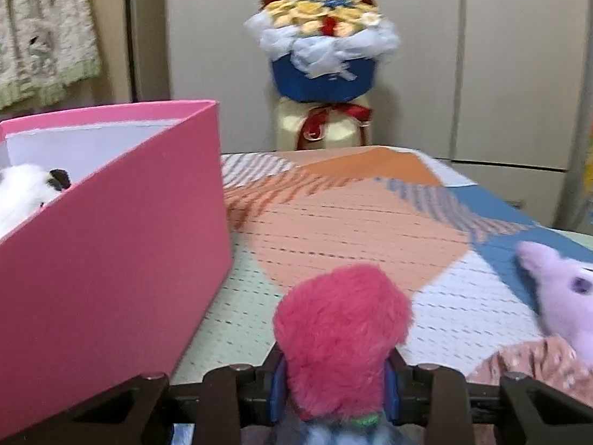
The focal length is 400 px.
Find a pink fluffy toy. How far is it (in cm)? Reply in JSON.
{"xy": [339, 325], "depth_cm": 12.8}
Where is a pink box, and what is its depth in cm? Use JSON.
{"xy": [99, 291], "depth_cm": 11.9}
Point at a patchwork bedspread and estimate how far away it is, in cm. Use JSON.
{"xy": [303, 213], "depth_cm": 28.6}
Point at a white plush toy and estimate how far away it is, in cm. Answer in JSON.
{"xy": [13, 194], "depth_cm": 15.1}
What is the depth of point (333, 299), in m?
0.135
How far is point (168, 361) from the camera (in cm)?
17.5
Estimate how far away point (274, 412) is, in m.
0.102
